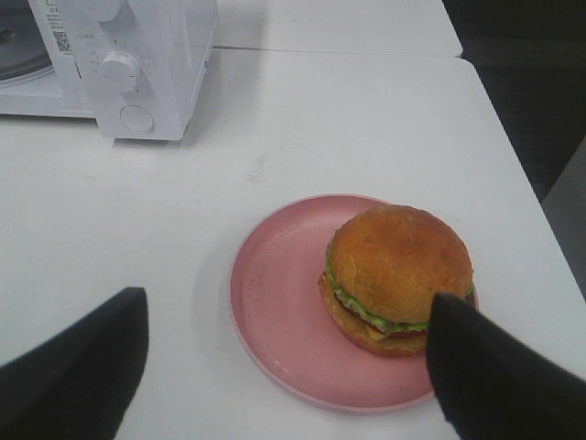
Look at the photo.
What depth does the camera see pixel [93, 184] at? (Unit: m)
0.497 m.
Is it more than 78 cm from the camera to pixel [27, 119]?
No.
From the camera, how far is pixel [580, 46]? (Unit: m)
2.135 m.
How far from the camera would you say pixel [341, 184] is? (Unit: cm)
50.5 cm.
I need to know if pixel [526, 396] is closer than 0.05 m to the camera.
No.
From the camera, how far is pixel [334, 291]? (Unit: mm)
343 mm.
